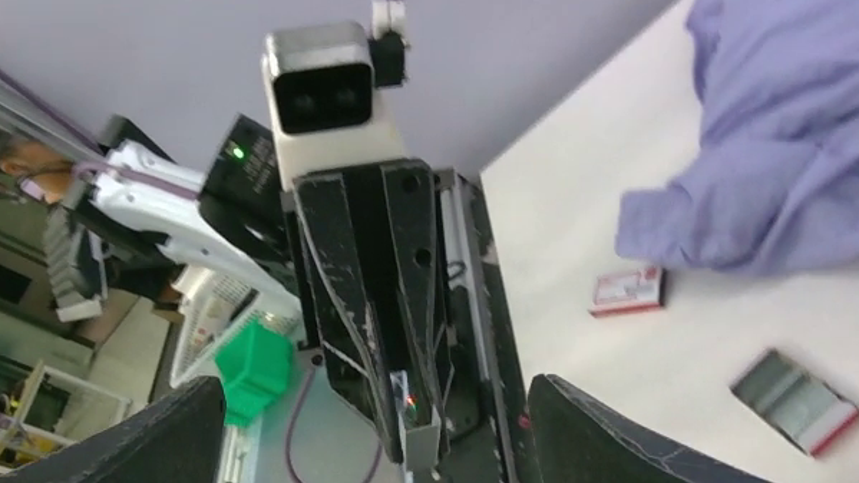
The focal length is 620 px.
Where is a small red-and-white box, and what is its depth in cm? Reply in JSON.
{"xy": [627, 291], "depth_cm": 53.8}
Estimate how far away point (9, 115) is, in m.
0.80
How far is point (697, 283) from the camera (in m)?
0.50
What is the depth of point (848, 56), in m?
0.37
